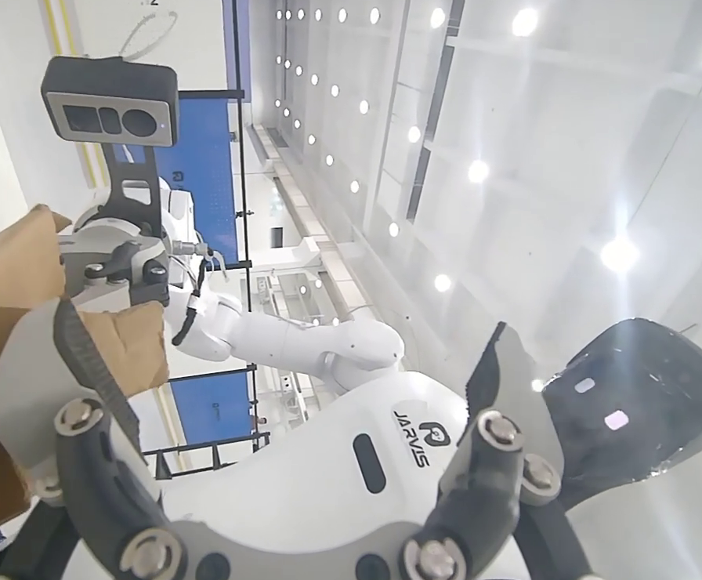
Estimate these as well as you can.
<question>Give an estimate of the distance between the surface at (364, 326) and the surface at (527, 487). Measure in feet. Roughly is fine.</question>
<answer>approx. 2 ft</answer>
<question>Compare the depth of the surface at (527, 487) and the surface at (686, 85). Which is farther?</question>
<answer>the surface at (686, 85)</answer>
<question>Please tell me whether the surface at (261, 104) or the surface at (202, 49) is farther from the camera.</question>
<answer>the surface at (261, 104)</answer>
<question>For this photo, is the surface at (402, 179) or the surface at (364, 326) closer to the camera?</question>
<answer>the surface at (364, 326)</answer>
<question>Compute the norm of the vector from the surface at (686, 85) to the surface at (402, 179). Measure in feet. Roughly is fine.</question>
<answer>approx. 12 ft</answer>
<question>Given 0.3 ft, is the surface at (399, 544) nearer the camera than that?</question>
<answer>yep</answer>
